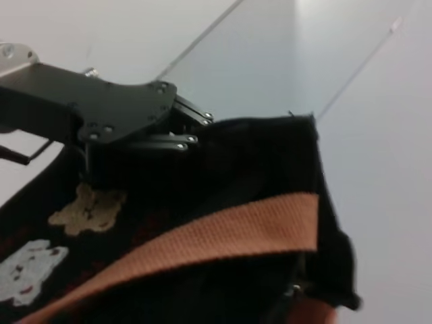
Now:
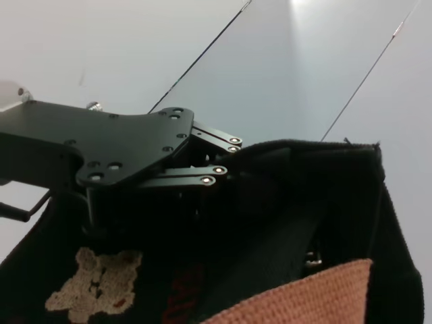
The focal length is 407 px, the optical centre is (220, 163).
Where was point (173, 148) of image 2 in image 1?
[157, 117]
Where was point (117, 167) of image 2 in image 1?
[110, 129]
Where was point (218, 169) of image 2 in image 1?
[190, 138]
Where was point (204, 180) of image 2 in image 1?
[178, 146]
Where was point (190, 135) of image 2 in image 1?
[172, 107]
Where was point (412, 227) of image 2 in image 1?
[376, 208]
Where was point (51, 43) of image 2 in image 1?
[51, 10]
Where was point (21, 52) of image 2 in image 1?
[21, 17]
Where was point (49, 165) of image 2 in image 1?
[55, 123]
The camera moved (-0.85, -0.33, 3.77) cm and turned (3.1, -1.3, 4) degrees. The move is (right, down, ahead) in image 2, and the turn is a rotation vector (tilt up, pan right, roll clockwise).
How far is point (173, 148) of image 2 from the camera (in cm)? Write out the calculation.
Same point in image 1: (157, 117)
Lens distortion: small
Without the rotation = (157, 117) rotated by (-3.1, 1.3, -4) degrees = (164, 143)
Shift in x = 164 - 173 = -9 px, too small to triangulate
Depth ≈ 14.7 cm
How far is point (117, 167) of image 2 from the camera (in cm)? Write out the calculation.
Same point in image 1: (110, 129)
Lens distortion: small
Without the rotation = (110, 129) rotated by (-3.1, 1.3, -4) degrees = (119, 159)
Shift in y = 159 - 167 = -8 px, too small to triangulate
Depth ≈ 13.3 cm
